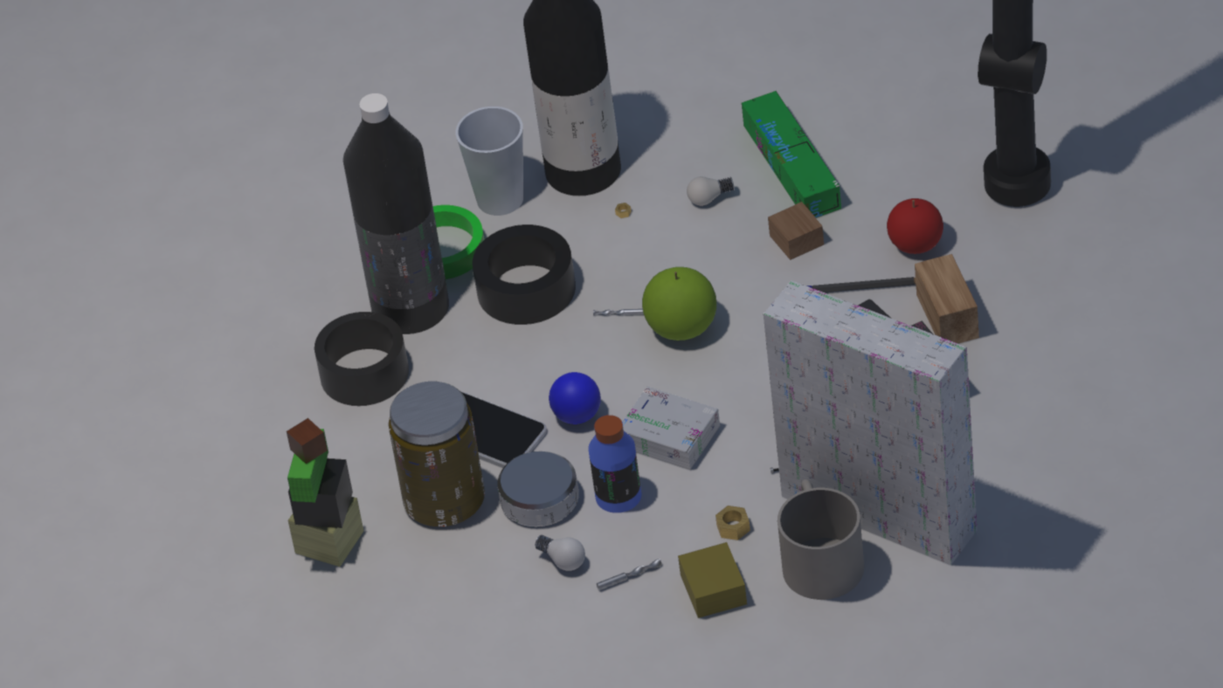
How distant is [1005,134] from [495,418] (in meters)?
0.656

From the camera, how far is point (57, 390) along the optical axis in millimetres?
5002

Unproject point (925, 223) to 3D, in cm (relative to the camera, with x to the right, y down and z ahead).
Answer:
(34.8, -13.3, 498.3)

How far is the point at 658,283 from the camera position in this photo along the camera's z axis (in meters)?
4.927

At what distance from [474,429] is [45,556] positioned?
1.584 feet

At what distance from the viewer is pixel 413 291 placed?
4965 mm

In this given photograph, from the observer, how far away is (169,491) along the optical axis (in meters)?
4.877

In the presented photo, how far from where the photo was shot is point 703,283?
492.8 cm

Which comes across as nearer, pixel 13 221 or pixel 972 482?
pixel 972 482

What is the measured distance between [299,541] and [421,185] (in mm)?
416

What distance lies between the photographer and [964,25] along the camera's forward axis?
5.281 meters

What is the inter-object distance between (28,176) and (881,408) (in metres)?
1.200

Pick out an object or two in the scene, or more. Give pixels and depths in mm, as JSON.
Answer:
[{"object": "ball", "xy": [574, 397], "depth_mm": 4849}, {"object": "box", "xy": [671, 427], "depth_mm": 4833}]

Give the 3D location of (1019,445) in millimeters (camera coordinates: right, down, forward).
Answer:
(437, 109, 4804)

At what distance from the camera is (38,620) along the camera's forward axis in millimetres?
4763

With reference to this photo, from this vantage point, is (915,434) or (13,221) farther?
(13,221)

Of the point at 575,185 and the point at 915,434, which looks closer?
the point at 915,434

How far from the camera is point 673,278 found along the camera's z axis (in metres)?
4.924
